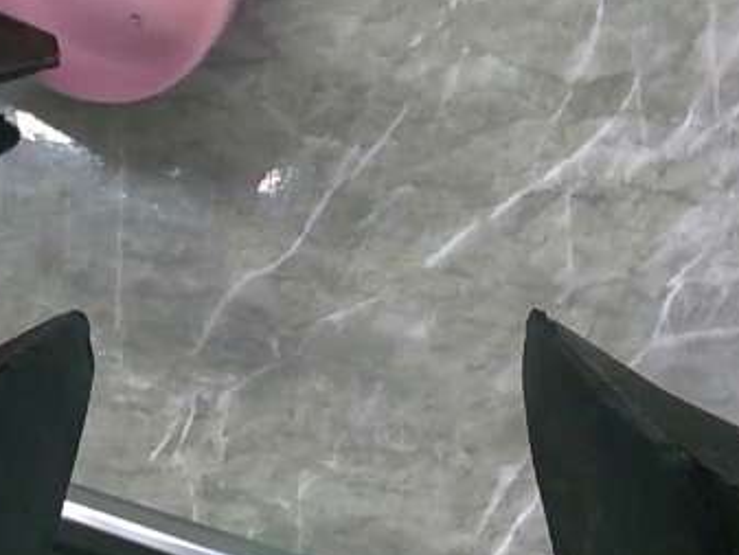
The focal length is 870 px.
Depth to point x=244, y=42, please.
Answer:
30.3cm
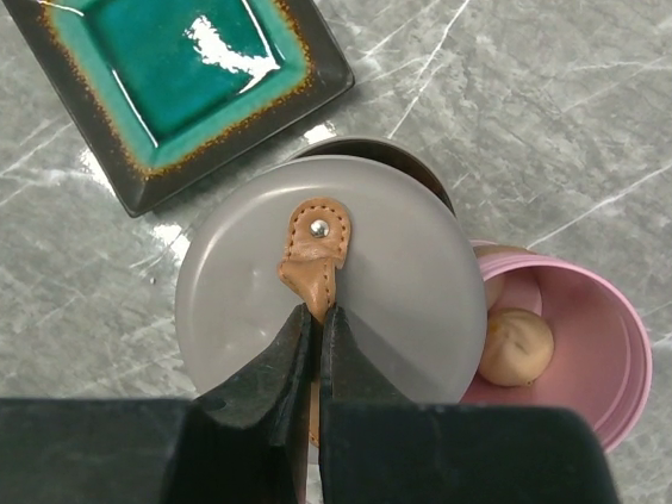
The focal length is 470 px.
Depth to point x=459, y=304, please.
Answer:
14.5cm
